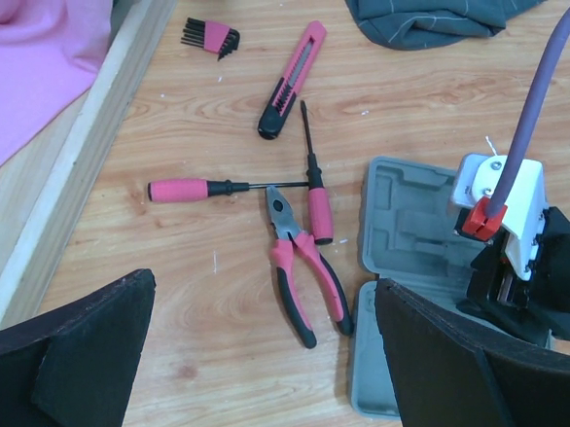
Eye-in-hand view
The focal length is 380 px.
Which way should the grey cloth near [400, 24] slide to reach the farther side edge of the photo, left or right? -> Left
Suppose the grey cloth near [400, 24] and a cup placed at the exact middle of the image trade positions. Which way does the grey cloth near [400, 24] travel, right or left? -> Left
